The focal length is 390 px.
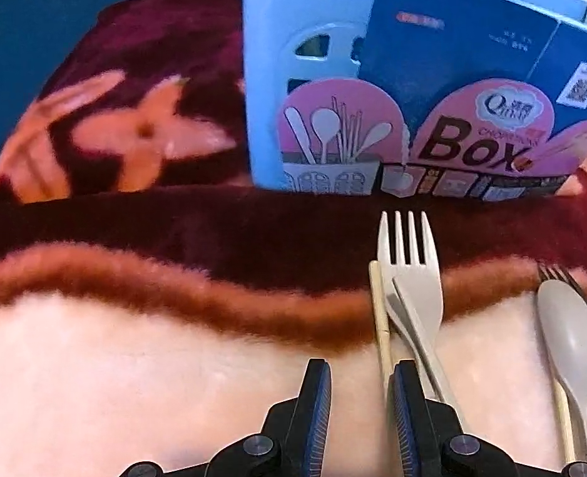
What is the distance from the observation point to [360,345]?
5.29 inches

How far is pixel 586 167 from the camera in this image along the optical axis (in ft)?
0.757

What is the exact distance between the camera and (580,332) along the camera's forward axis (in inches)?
4.85

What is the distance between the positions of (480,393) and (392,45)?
12.9 cm

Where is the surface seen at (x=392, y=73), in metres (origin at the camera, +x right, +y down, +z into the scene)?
(0.033, -0.059, 0.126)

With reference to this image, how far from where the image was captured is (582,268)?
15.6cm

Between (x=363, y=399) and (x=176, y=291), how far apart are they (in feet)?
0.269

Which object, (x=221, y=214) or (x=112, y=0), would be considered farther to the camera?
(x=112, y=0)

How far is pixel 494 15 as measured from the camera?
0.329ft

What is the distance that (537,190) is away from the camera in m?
0.185

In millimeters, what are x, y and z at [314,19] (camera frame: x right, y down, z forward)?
(4, -73, 114)

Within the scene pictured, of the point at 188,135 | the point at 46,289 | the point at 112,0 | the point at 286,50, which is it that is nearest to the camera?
the point at 286,50

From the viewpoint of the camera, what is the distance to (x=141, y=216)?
17.0 cm

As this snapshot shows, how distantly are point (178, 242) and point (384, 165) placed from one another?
0.311 ft

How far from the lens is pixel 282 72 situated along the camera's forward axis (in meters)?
0.134

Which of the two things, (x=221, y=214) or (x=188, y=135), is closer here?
(x=221, y=214)

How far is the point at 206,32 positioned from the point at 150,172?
0.155m

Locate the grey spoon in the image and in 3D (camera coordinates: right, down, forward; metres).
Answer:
(570, 342), at (0.110, 0.041, 0.123)
